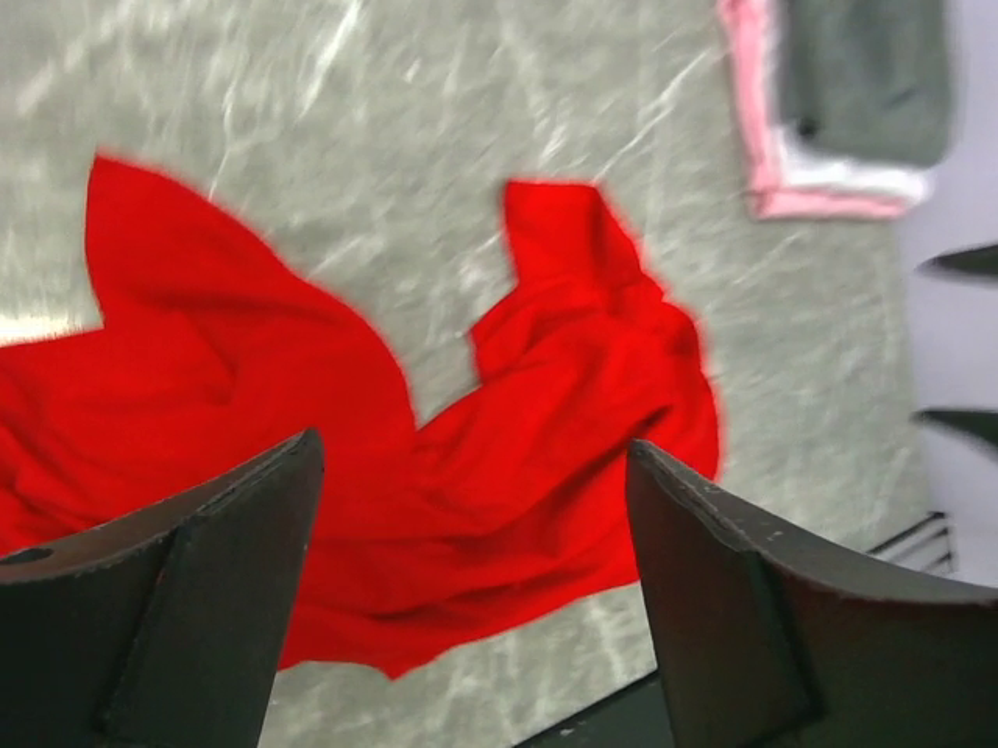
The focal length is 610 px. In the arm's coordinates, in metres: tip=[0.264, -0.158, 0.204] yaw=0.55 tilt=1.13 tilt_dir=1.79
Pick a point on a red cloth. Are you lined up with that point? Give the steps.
Red cloth: pixel (470, 522)
Where the gripper would land if lowered straight down: (273, 455)
Offset right in the picture ≈ 0.091 m
Offset up in the picture ≈ -0.032 m
Picture right, in the arm's axes = (cos(yaw), sin(yaw)) = (cos(0.55), sin(0.55)) = (0.853, 0.523)
Picture up, in the arm's axes = (-sin(yaw), cos(yaw)) = (-0.523, 0.853)
Move = offset right × picture right + offset up × picture up = 0.091 × (0.853, 0.523) + (-0.032) × (-0.523, 0.853) = (0.094, 0.020) m
Target = tip + move = (0.264, -0.158) + (0.094, 0.020) = (0.358, -0.138) m
Distance to move = √(0.094² + 0.020²) = 0.096 m
Lined up (within 0.02 m)? 0.096 ≥ 0.02, so no
